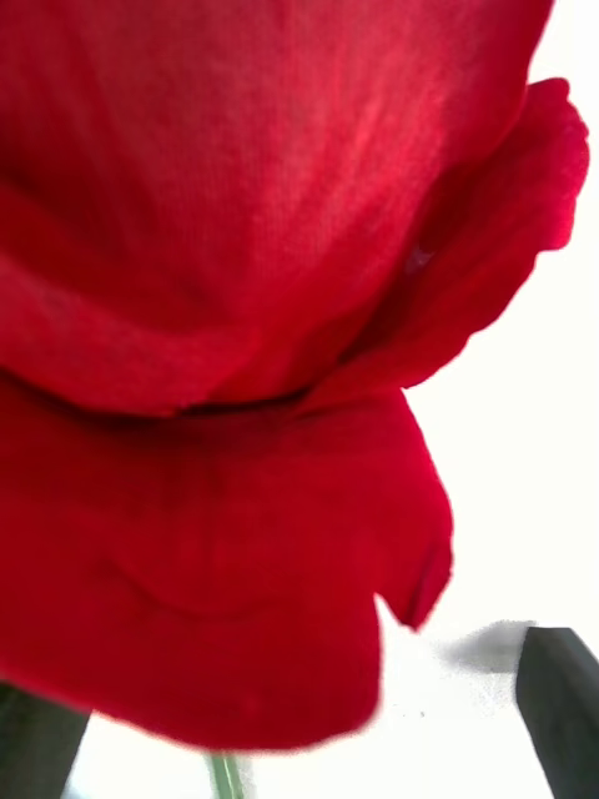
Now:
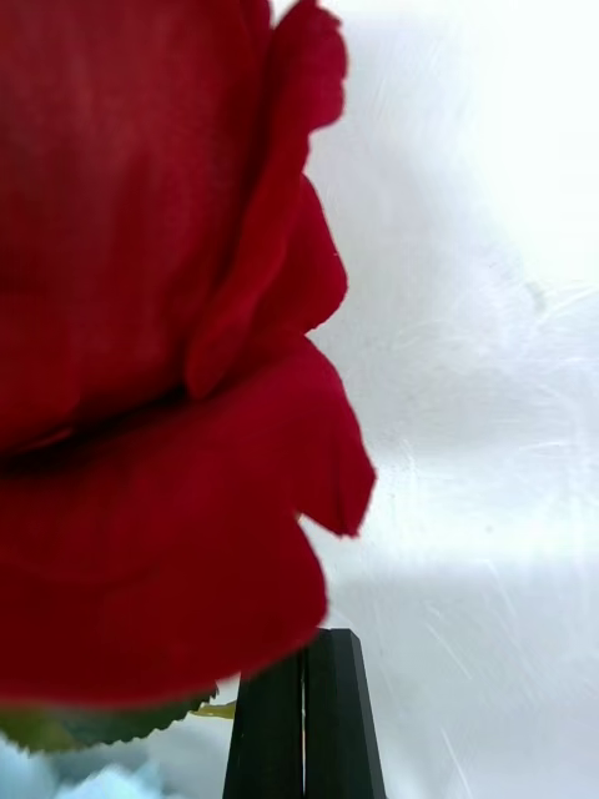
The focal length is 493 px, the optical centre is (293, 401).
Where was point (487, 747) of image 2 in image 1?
out of view
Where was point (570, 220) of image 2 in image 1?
out of view
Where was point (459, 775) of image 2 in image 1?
out of view
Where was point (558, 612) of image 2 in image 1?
out of view
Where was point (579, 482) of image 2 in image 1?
out of view
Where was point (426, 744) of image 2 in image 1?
out of view
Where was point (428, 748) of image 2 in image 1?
out of view
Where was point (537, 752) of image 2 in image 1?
out of view
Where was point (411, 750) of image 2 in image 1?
out of view
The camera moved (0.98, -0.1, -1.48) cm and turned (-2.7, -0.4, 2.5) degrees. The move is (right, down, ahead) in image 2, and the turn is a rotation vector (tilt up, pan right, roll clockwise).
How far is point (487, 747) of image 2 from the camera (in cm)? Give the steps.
Match in image 1: out of view, so can't triangulate
Estimated depth ≈ 13.8 cm
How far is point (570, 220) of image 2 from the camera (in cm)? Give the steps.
Match in image 1: out of view, so can't triangulate
Estimated depth ≈ 9.3 cm
